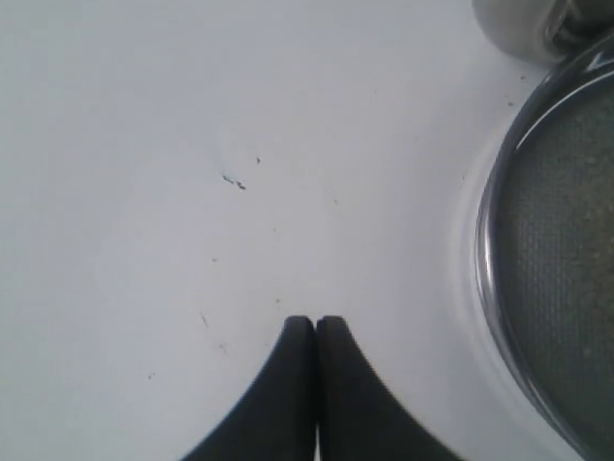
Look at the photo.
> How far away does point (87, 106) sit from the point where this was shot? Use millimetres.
289mm
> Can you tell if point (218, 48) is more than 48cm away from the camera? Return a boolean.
False
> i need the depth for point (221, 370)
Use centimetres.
26cm
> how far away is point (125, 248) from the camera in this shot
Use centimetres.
27cm
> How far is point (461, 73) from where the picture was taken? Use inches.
11in
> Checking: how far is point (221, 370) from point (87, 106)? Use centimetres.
16cm
